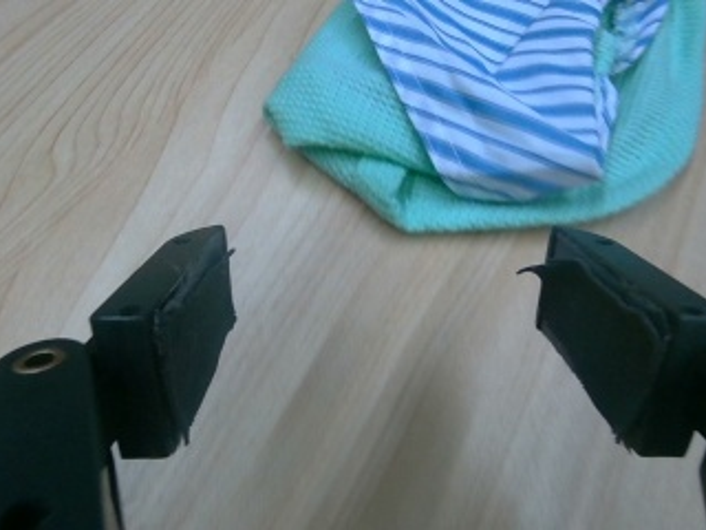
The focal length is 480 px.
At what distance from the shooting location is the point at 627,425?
7.6cm

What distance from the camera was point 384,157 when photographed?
15.2 cm

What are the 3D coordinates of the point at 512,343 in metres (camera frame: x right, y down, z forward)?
(0.046, 0.023, 0.138)

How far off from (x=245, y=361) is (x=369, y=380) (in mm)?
35

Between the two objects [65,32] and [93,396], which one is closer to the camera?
[93,396]

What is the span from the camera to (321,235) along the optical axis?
5.99 inches

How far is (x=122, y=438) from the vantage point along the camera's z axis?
75 millimetres

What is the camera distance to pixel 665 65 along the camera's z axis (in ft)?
0.566

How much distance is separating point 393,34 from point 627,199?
0.305 ft

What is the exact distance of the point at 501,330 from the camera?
13.9cm

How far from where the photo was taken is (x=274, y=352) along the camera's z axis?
0.444 ft

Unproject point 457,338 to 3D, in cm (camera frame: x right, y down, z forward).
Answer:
(3.0, 2.1, 13.8)

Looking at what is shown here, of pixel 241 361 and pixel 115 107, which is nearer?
pixel 241 361

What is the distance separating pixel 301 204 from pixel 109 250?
6.2 centimetres

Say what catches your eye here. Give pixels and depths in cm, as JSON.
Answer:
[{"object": "cloth", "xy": [504, 122], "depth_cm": 14.5}]

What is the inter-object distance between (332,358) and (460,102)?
3.46 inches

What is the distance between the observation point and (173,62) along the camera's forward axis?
18.6cm

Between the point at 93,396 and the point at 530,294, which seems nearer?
the point at 93,396
